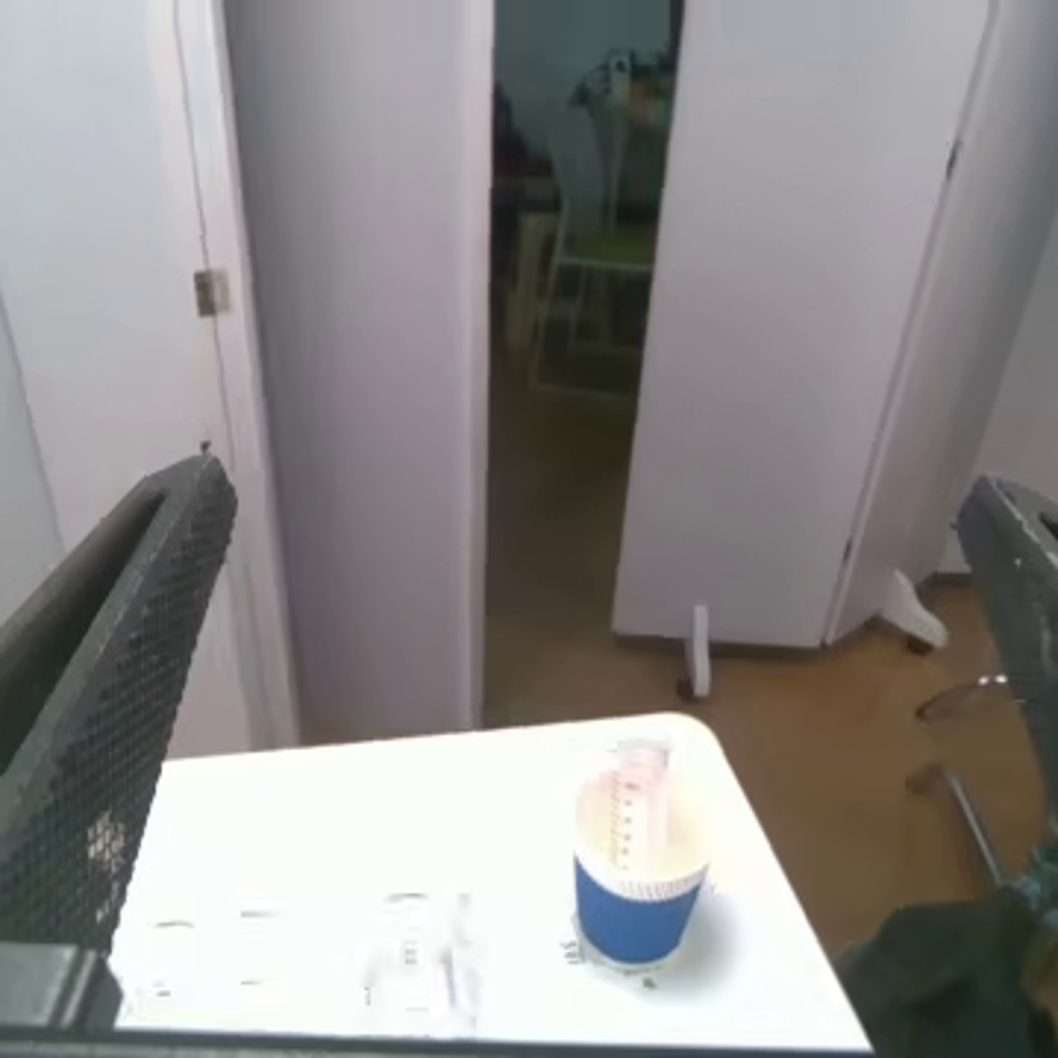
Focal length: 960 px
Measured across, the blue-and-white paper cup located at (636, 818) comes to 6.2 centimeters.
